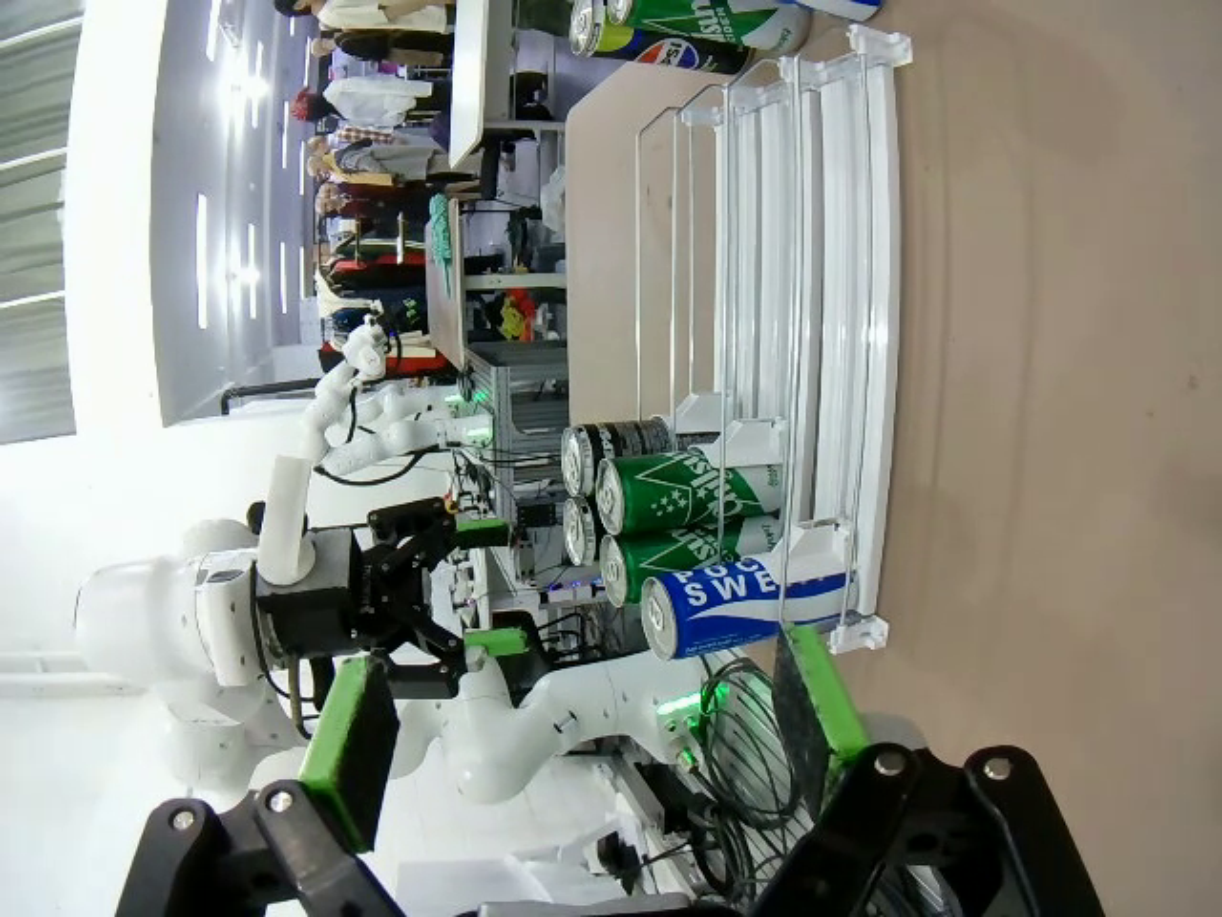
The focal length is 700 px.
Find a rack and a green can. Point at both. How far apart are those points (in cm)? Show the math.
Rack: pixel (770, 249), depth ≈ 48.4 cm
Green can: pixel (663, 491), depth ≈ 46.1 cm
Difference across the image ≈ 19.5 cm
Depth difference = 48.4 - 46.1 = 2.3 cm
Straight-line distance = √(difference across the image² + depth difference²) = √(19.5² + 2.3²) = 19.6 cm
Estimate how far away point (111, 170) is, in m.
2.986
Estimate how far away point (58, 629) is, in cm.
344.9
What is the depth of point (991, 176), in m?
0.294
